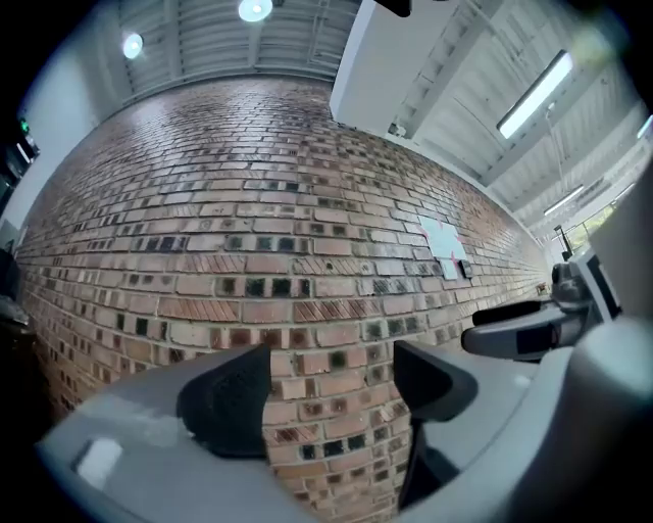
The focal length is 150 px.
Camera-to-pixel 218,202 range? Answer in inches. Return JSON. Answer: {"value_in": 16.4}
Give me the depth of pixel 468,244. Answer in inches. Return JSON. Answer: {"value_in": 27.5}
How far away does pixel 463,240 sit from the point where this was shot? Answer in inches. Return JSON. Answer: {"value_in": 27.3}
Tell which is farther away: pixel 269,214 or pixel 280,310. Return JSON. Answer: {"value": "pixel 269,214"}
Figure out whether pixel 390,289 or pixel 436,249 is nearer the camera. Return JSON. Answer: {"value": "pixel 390,289"}
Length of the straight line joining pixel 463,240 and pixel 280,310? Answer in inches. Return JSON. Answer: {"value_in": 37.5}
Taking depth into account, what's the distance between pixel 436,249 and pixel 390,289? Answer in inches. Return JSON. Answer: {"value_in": 13.0}
